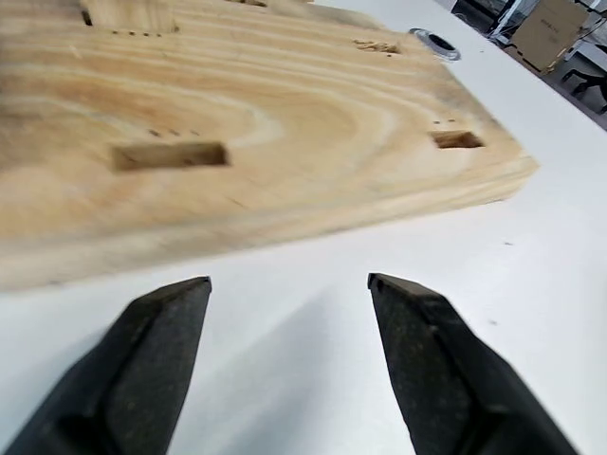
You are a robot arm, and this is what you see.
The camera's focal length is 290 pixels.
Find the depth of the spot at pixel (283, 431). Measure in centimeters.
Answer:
approx. 9.9 cm
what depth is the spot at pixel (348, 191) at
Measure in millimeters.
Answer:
approx. 131 mm
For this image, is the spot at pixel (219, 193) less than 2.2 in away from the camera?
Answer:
no
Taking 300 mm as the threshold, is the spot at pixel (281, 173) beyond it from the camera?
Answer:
no
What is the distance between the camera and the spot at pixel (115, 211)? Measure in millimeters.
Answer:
approx. 100 mm
